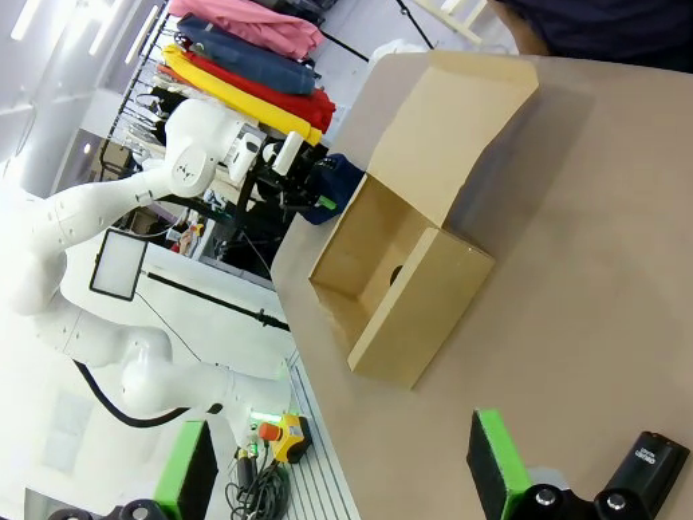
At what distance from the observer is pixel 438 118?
0.556 meters

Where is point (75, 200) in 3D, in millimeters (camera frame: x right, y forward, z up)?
(-516, 828, 120)

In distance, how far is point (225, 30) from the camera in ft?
6.367

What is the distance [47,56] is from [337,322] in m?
4.091

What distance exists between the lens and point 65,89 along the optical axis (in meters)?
4.237

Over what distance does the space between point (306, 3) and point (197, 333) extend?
6592 mm

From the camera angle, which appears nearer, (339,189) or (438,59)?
(438,59)

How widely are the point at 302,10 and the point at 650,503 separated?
7481mm

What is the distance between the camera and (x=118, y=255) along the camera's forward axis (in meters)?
1.216

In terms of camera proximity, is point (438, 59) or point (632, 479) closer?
point (632, 479)

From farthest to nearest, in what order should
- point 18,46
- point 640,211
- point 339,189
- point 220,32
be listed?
point 18,46, point 220,32, point 339,189, point 640,211

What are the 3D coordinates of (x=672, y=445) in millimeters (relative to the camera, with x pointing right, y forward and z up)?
(210, 246, -115)

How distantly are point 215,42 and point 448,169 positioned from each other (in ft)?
5.636

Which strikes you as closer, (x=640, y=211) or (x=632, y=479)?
(x=632, y=479)

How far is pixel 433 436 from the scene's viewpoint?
1.595 ft

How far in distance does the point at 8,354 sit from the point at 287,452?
1422 millimetres

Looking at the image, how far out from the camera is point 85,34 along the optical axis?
400.5cm

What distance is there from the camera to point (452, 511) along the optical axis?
416 mm

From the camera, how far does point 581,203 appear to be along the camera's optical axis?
428 mm

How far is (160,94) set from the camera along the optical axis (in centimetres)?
192.2

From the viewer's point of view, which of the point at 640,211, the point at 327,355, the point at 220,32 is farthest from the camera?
the point at 220,32

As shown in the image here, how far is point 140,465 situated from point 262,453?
4.365ft

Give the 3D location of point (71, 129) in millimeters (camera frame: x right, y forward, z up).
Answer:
(-3416, 5276, 1683)
